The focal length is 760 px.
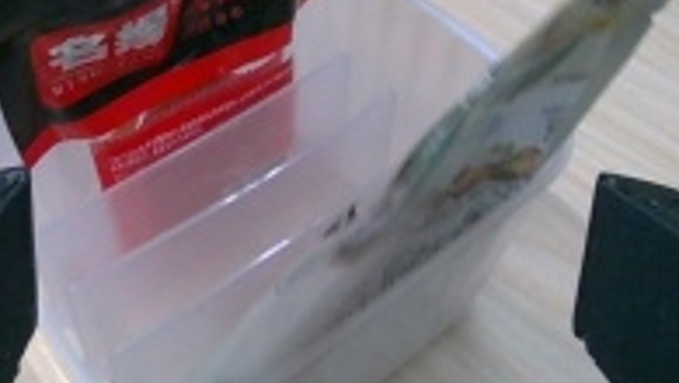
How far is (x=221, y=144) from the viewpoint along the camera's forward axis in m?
0.253

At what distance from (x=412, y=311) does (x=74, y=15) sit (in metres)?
0.124

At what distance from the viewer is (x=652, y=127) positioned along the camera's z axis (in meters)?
0.342

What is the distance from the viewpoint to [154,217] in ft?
0.827

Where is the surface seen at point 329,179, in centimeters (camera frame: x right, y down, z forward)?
(-0.4, -0.5, 27.4)

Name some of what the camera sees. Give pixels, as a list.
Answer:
- green pouch (520, 106)

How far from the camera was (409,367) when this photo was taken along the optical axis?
26.6 cm

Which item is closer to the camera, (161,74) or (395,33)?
(161,74)

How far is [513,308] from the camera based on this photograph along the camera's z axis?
28.2 cm

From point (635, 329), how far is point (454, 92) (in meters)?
0.163

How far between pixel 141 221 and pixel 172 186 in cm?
1.6

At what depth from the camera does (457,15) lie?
14.96 inches

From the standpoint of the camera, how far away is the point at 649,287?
0.089 meters

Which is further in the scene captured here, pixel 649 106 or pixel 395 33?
pixel 649 106

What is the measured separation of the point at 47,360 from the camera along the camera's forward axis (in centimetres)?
25.5

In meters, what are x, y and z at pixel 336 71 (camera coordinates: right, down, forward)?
(-0.002, -0.043, 0.273)

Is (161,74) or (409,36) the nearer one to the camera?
(161,74)

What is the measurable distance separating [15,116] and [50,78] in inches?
0.56
